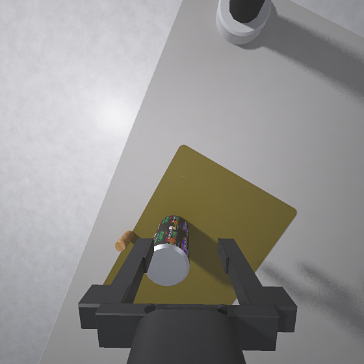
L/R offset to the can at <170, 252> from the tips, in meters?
left: 0.020 m

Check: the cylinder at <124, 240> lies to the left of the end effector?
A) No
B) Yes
B)

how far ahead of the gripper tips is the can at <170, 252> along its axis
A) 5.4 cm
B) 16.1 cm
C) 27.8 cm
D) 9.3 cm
A)

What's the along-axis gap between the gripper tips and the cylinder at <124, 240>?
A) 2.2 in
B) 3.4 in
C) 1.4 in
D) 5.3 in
D)

